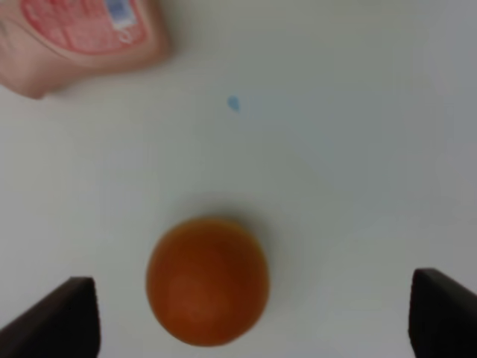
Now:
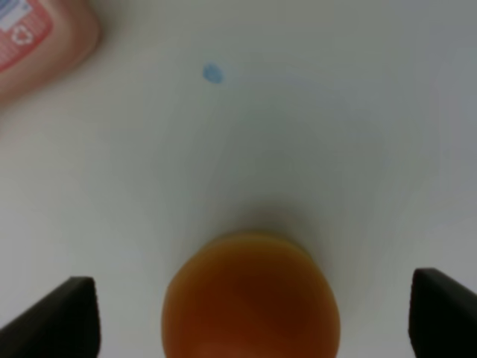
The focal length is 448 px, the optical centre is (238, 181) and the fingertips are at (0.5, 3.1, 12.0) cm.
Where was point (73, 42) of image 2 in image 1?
[154, 52]
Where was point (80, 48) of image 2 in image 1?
[156, 56]
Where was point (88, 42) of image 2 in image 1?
[162, 55]
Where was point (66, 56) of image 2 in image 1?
[147, 58]
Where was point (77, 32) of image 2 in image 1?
[158, 46]
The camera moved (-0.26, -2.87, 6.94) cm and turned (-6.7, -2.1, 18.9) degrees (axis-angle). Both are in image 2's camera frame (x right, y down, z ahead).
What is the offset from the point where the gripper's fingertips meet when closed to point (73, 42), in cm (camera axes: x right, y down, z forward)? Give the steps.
Same point in image 1: (154, 52)
Lens distortion: small
Corrected for the turn = (154, 52) rotated by (6.7, 2.1, -18.9) degrees = (121, 28)
Shift in x = 121 - 73 = 48 px
Pixels from centre = 121 - 238 = -117 px
Depth = (focal length · move right - pixels from centre · move ahead) / shift = (448 · (-0.26) - (-117) · 6.94) / 48 = (-116.48 - (-811.98)) / 48 = 695.5 / 48 = 14.5 cm
Right of the camera = (x - centre x) · depth / focal length = (73 - 238) · 14.5 / 448 = -5.3 cm
Down from the camera = (y - centre y) · depth / focal length = (42 - 181) · 14.5 / 448 = -4.5 cm
From the fingertips = (right, down, depth) - fingertips = (-5.3, -4.5, 14.5) - (0.5, 3.1, 12.0) = (-5.8, -7.6, 2.5) cm
Between the fingers? no
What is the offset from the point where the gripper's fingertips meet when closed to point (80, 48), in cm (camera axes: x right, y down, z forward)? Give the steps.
Same point in image 1: (156, 56)
Lens distortion: small
Corrected for the turn = (156, 56) rotated by (6.7, 2.1, -18.9) degrees = (124, 32)
Shift in x = 124 - 80 = 44 px
Pixels from centre = 124 - 238 = -114 px
Depth = (focal length · move right - pixels from centre · move ahead) / shift = (448 · (-0.26) - (-114) · 6.94) / 44 = (-116.48 - (-791.16)) / 44 = 674.68 / 44 = 15.3 cm
Right of the camera = (x - centre x) · depth / focal length = (80 - 238) · 15.3 / 448 = -5.4 cm
Down from the camera = (y - centre y) · depth / focal length = (48 - 181) · 15.3 / 448 = -4.5 cm
From the fingertips = (right, down, depth) - fingertips = (-5.4, -4.5, 15.3) - (0.5, 3.1, 12.0) = (-5.9, -7.6, 3.3) cm
Between the fingers? no
